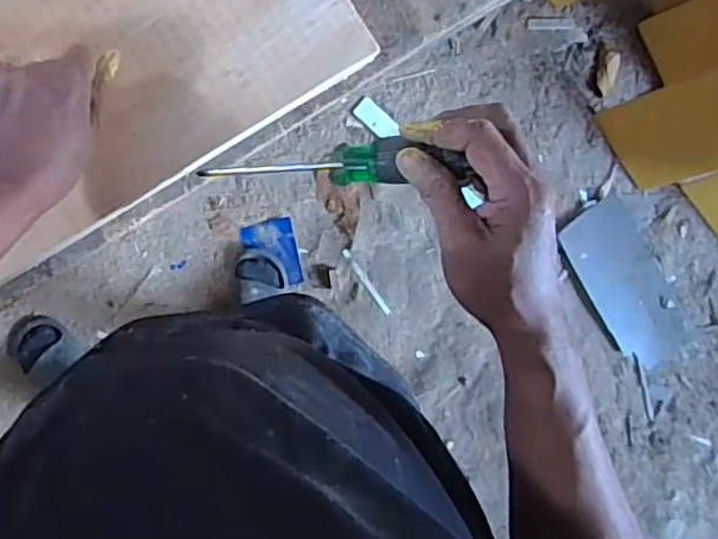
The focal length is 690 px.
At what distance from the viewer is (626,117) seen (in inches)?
64.58

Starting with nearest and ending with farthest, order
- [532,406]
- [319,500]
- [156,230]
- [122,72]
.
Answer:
[319,500] → [532,406] → [122,72] → [156,230]

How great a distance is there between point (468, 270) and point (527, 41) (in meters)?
1.156

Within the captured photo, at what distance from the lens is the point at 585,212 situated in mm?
1519

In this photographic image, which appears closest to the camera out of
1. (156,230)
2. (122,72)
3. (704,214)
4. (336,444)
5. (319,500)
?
(319,500)

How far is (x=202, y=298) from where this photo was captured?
1.426 metres

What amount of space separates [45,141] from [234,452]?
24.5 centimetres

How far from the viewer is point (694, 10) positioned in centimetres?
149.3

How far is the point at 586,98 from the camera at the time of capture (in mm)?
1473

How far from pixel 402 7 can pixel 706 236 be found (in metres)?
1.214

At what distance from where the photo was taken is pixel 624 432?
157.1 centimetres

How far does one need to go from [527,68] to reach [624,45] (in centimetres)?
21.1

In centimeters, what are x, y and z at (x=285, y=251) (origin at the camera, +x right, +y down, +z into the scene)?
(-15.4, -4.1, 142.4)

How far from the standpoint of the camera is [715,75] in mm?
1387

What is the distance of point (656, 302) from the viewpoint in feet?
5.202

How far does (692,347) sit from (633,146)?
1.519ft

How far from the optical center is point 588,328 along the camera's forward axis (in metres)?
1.541

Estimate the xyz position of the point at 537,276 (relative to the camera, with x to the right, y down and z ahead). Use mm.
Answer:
(102, 2, 416)

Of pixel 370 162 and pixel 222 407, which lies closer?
pixel 222 407

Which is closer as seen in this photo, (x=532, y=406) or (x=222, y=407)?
(x=222, y=407)

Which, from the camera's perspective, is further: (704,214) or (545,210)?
(704,214)

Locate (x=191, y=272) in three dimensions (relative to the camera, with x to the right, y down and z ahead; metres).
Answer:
(-0.347, 0.004, 1.407)

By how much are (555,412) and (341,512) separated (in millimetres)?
167
